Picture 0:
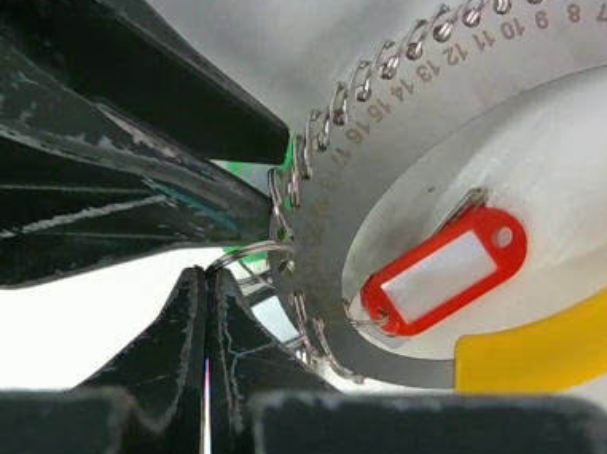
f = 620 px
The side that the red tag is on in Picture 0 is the right.
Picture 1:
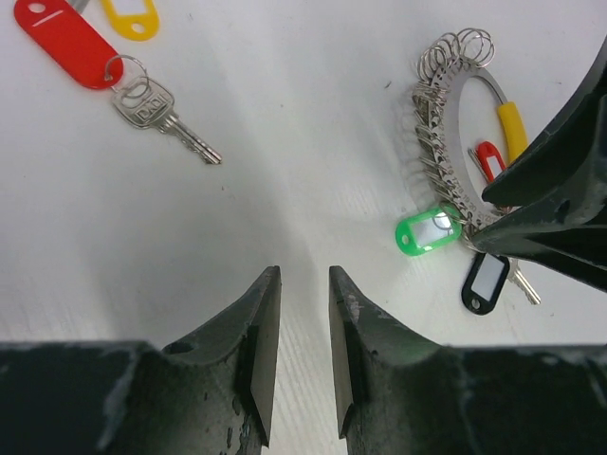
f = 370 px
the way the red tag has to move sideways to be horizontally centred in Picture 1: right.
